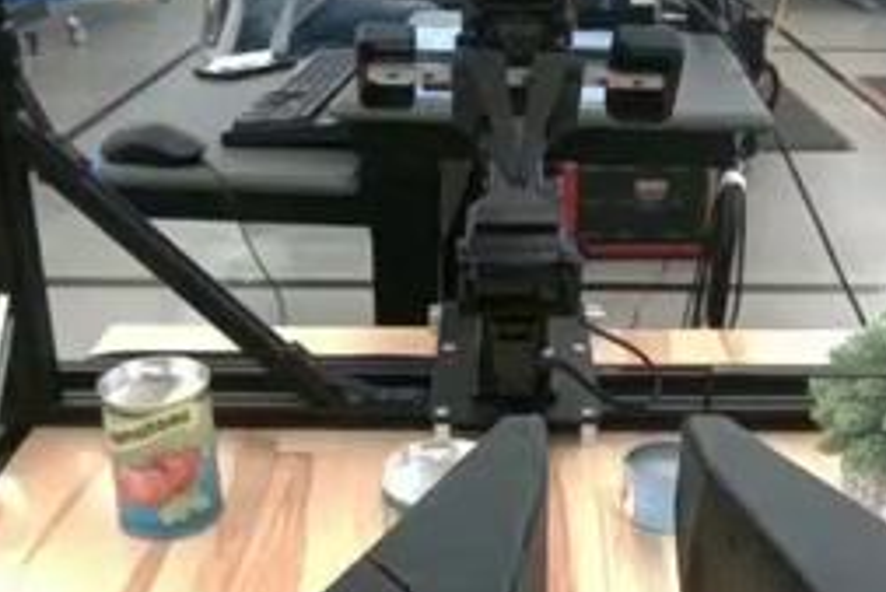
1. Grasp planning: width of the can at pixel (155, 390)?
6.5 cm
